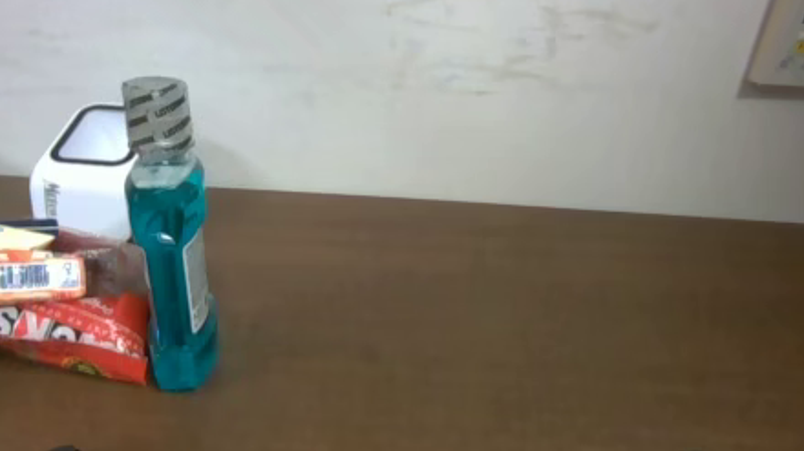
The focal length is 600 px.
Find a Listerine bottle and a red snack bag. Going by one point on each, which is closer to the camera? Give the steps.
Listerine bottle: at (167, 176), depth: about 30.1 cm
Red snack bag: at (81, 335), depth: about 34.7 cm
Compare the depths: 30.1 < 34.7
Closer to the camera: Listerine bottle
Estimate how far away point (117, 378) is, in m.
0.36
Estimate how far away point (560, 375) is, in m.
0.39
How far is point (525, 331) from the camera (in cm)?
43.2
